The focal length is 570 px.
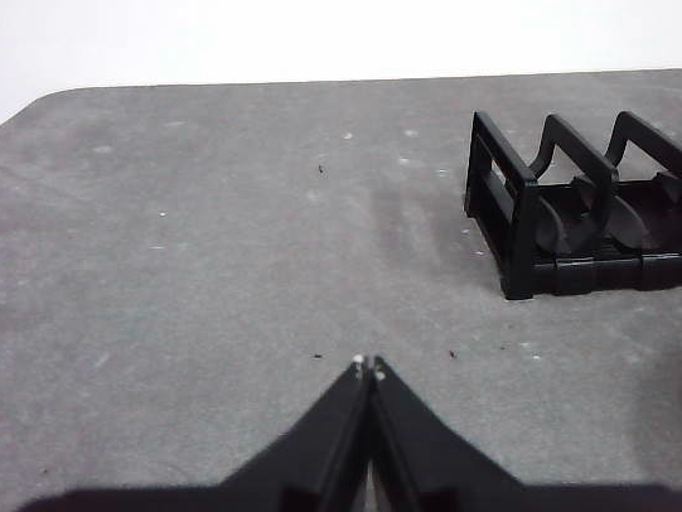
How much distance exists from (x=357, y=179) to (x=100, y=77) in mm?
434

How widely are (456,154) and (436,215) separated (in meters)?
0.120

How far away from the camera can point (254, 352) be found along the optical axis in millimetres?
312

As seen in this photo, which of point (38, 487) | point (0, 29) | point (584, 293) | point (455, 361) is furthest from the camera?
point (0, 29)

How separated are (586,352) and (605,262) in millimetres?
63

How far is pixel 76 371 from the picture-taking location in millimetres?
306

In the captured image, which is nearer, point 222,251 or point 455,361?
point 455,361

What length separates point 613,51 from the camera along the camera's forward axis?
736mm

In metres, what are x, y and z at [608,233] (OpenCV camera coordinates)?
(0.173, -0.014, 0.364)

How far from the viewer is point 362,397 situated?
0.354 feet

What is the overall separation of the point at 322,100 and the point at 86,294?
1.312ft

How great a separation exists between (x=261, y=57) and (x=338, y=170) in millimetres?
303

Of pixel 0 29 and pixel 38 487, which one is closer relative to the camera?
pixel 38 487

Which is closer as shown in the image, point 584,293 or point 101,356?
point 101,356

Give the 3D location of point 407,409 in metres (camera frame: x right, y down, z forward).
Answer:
(0.012, 0.027, 0.101)

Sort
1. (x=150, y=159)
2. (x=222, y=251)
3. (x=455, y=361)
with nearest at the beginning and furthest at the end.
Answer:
(x=455, y=361) → (x=222, y=251) → (x=150, y=159)

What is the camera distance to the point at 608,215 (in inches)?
12.89

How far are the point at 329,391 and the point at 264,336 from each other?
218 millimetres

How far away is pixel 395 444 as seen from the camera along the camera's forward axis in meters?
0.089

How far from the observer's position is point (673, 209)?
33.6 centimetres

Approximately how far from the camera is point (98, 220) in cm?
44.5

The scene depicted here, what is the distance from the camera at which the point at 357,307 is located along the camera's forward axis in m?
0.343

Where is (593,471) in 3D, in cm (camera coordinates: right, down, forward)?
(10.8, 9.2, 24.1)
